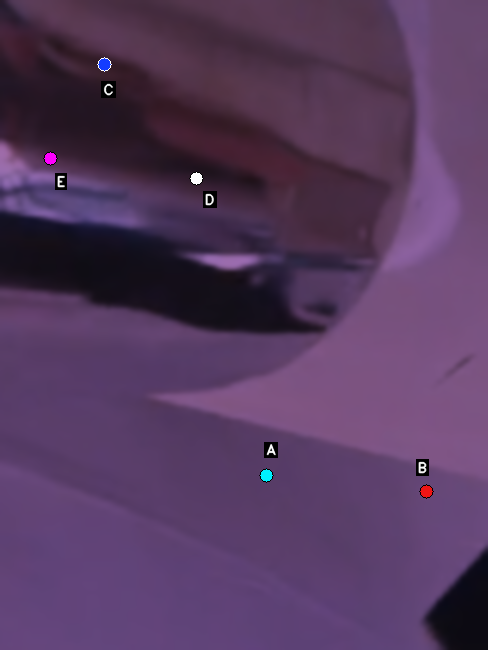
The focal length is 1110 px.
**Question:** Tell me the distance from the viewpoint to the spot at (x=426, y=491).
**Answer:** About 0.789 m

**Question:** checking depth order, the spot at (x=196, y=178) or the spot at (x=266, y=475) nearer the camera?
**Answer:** The spot at (x=196, y=178)

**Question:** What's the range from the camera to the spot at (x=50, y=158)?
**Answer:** About 0.090 m

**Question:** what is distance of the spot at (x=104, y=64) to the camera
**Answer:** About 0.091 m

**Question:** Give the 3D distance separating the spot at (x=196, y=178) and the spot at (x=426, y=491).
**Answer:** About 0.712 m

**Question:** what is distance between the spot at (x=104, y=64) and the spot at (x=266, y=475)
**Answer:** About 0.695 m

